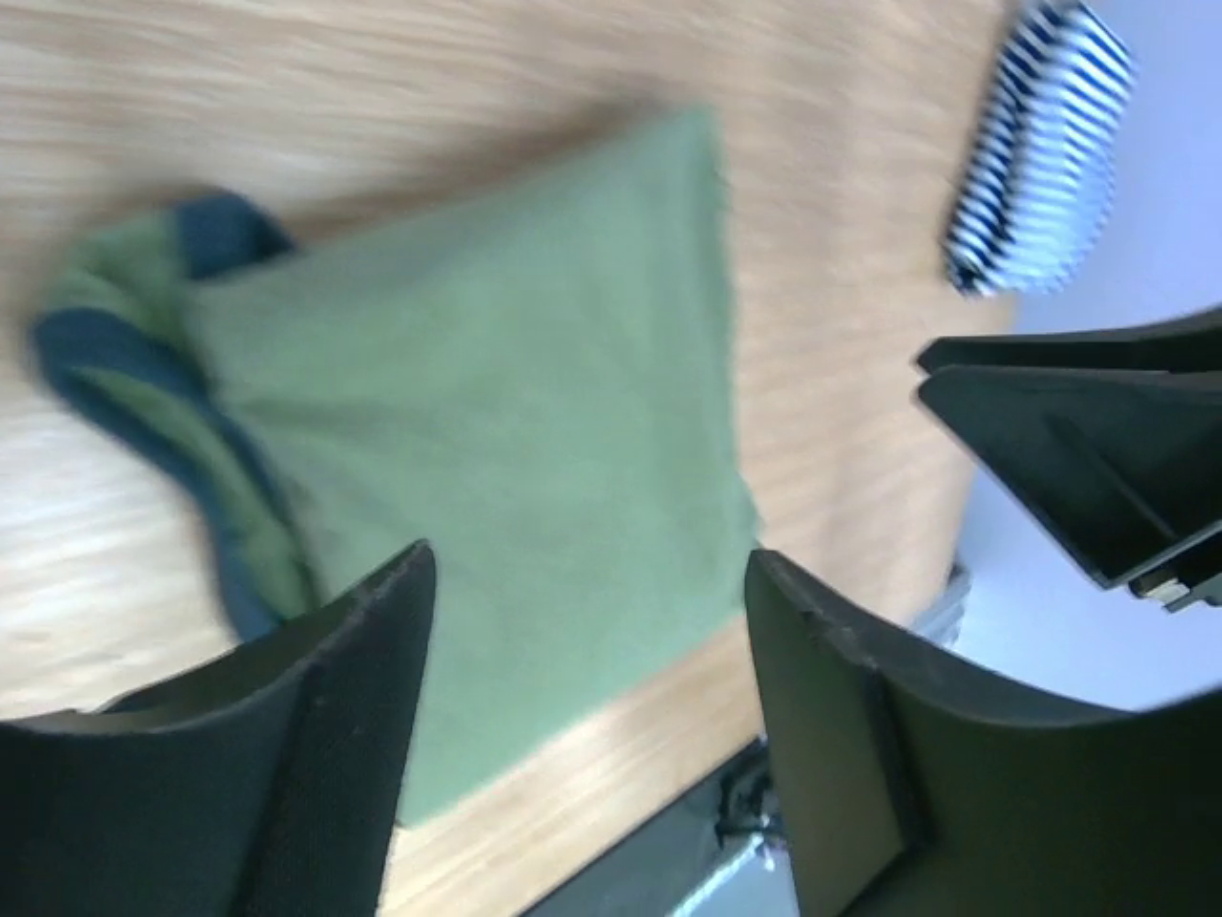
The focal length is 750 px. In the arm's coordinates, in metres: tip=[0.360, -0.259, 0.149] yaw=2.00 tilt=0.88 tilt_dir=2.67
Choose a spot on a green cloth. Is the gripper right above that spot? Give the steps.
Green cloth: at (485, 377)
Where the gripper would land: (357, 433)
Gap right in the image ≈ 0.042 m
Gap up in the image ≈ 0.010 m
Image right, in the arm's axes = (cos(yaw), sin(yaw)) = (cos(2.00), sin(2.00)) = (-0.416, 0.909)
Image up, in the arm's axes = (-sin(yaw), cos(yaw)) = (-0.909, -0.416)
Move = gap right · image right + gap up · image up = 0.042 · (-0.416, 0.909) + 0.010 · (-0.909, -0.416) = (-0.027, 0.034) m
New position = tip + move = (0.360, -0.259) + (-0.027, 0.034) = (0.333, -0.225) m
Distance to move = √((-0.027)² + 0.034²) = 0.043 m
Lined up (within 0.02 m)? 0.043 ≥ 0.02, so no
